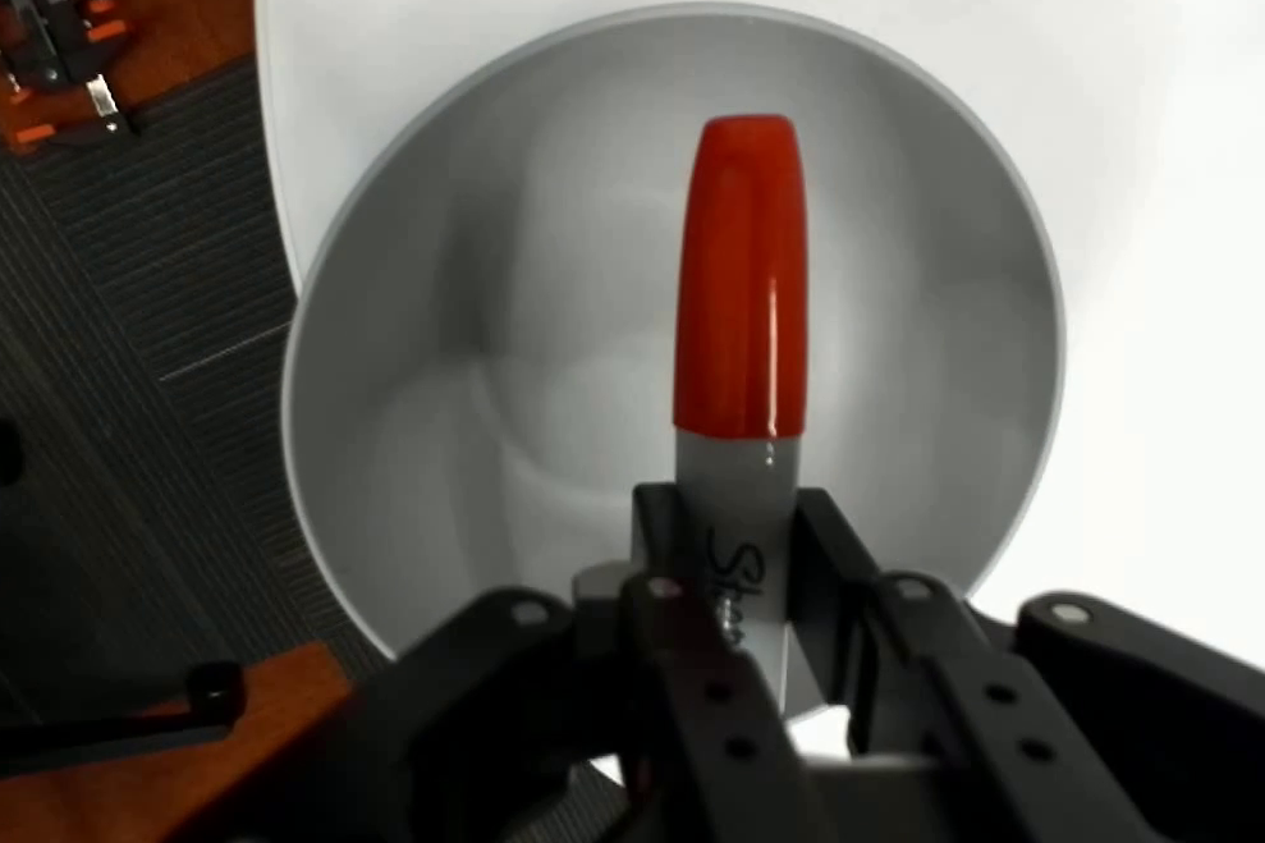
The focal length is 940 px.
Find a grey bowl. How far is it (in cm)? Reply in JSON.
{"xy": [553, 404], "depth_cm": 27.0}
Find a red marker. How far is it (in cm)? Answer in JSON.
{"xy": [742, 289], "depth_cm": 14.9}
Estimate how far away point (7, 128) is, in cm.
90.8
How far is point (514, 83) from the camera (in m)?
0.180
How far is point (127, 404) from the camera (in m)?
1.025
